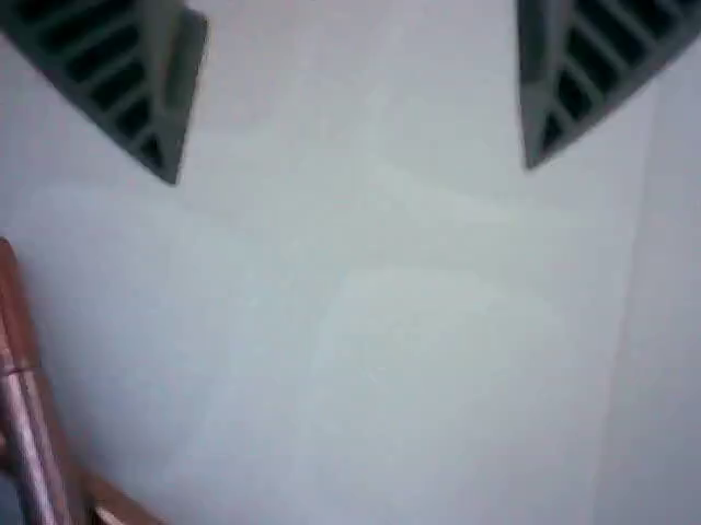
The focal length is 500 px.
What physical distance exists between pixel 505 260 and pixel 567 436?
87 millimetres

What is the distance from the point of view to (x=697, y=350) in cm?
22.0

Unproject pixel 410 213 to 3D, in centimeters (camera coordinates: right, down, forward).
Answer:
(3.0, -1.8, 21.0)

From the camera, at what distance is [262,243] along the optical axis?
0.695 ft

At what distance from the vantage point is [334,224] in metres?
0.21

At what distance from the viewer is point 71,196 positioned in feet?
0.68

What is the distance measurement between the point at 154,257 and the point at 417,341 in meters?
0.12

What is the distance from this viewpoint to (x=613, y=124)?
203mm

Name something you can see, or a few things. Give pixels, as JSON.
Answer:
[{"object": "bolt", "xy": [26, 417]}]

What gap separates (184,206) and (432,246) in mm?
106

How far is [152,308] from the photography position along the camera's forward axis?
215 mm

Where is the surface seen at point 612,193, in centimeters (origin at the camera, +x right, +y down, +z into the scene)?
(11.4, -2.6, 20.8)

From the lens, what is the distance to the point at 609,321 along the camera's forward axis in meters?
0.22

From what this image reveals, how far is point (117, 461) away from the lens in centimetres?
22.7

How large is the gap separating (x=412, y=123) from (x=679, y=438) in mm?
188
